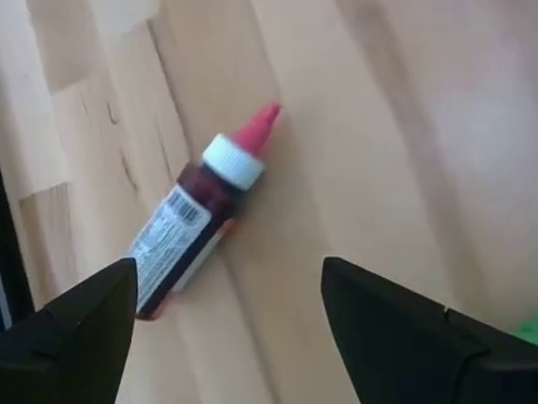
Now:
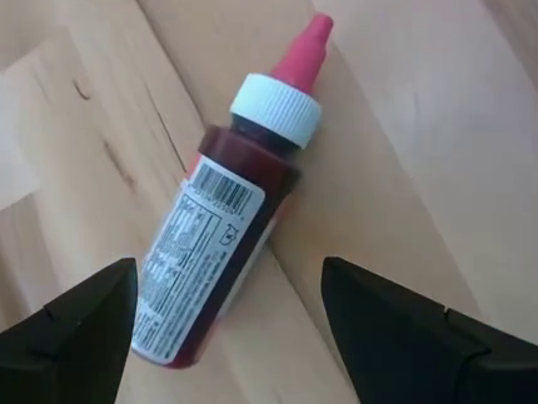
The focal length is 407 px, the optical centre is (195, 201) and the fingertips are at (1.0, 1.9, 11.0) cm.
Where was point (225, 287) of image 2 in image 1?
[179, 271]
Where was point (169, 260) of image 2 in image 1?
[144, 248]
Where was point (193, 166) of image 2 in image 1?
[171, 188]
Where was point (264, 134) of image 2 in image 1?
[220, 177]
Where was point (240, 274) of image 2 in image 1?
[191, 265]
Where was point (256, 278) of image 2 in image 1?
[207, 271]
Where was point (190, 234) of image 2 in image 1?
[159, 234]
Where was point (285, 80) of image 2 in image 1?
[240, 145]
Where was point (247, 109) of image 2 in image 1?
[212, 158]
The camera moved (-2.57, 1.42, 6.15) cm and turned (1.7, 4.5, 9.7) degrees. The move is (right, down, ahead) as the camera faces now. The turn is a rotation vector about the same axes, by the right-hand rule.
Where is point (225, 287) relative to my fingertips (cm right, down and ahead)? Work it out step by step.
Match in image 1: (179, 271)
Lens distortion: small
Without the rotation = (179, 271) rotated by (-1.7, -4.5, -9.7) degrees = (160, 288)
Shift in x = 160 - 225 = -65 px
Pixels from centre = 160 - 195 = -35 px
Depth = (focal length * move right - pixels from centre * move ahead) / shift = (407 * (-2.57) - (-35) * 6.15) / (-65) = (-1045.99 - (-215.25)) / (-65) = -830.74 / (-65) = 12.8 cm
Right of the camera = (x - centre x) * depth / focal length = (225 - 195) * 12.8 / 407 = 0.9 cm
Down from the camera = (y - centre y) * depth / focal length = (287 - 201) * 12.8 / 407 = 2.7 cm
Offset = (right, down, depth) - fingertips = (0.9, 2.7, 12.8) - (1.0, 1.9, 11.0) = (-0.1, 0.8, 1.8) cm
Between the fingers? maybe
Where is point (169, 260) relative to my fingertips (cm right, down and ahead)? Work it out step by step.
Match in image 1: (144, 248)
Lens distortion: small
Without the rotation = (144, 248) rotated by (-1.7, -4.5, -9.7) degrees = (121, 272)
Shift in x = 121 - 169 = -48 px
Pixels from centre = 121 - 195 = -74 px
Depth = (focal length * move right - pixels from centre * move ahead) / shift = (407 * (-2.57) - (-74) * 6.15) / (-48) = (-1045.99 - (-455.1)) / (-48) = -590.89 / (-48) = 12.3 cm
Right of the camera = (x - centre x) * depth / focal length = (169 - 195) * 12.3 / 407 = -0.8 cm
Down from the camera = (y - centre y) * depth / focal length = (260 - 201) * 12.3 / 407 = 1.8 cm
Offset = (right, down, depth) - fingertips = (-0.8, 1.8, 12.3) - (1.0, 1.9, 11.0) = (-1.8, -0.1, 1.3) cm
Between the fingers? maybe
